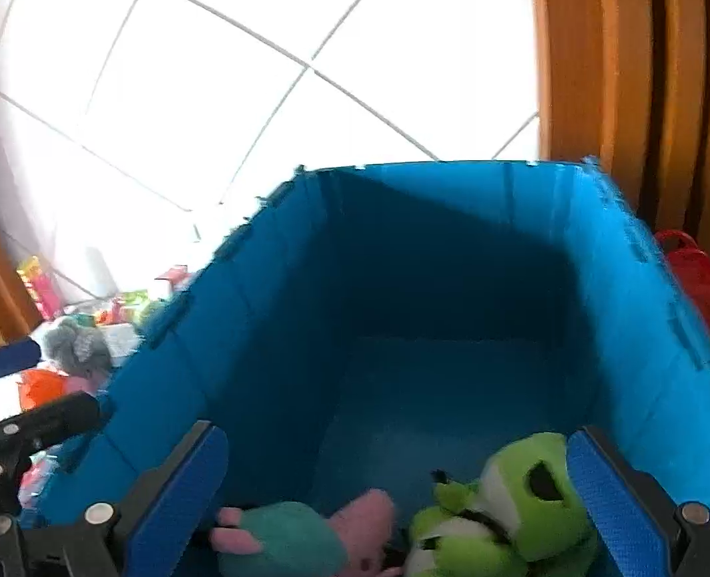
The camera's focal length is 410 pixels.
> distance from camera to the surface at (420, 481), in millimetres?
Relative to the camera, the surface at (420, 481) sits at a depth of 458 millimetres.
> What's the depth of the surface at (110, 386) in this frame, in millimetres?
The surface at (110, 386) sits 242 millimetres from the camera.
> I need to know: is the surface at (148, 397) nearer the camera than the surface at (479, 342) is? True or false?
true
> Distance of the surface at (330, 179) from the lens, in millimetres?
By my estimate, the surface at (330, 179) is 570 millimetres from the camera.
